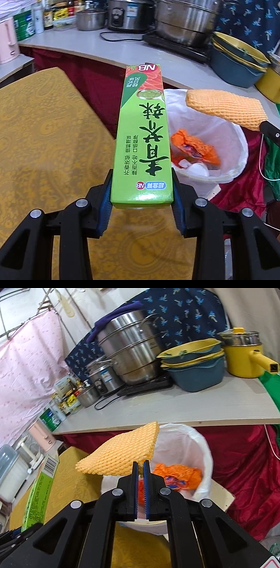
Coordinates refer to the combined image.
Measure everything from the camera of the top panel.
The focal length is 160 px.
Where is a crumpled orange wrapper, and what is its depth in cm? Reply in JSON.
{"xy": [194, 149], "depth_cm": 42.2}
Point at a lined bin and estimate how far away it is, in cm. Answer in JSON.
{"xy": [236, 144], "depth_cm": 33.9}
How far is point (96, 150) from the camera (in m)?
0.280
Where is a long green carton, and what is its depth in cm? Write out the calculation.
Position in the image: (142, 131)
Edges: (117, 136), (168, 135)
Apparent span = √((168 - 117)² + (136 - 135)²) = 51 px
Actual span ≈ 3.7 cm
Depth = focal length × actual span / apparent span = 160 × 3.7 / 51 = 11.6 cm
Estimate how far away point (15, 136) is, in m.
0.270
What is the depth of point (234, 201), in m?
0.637
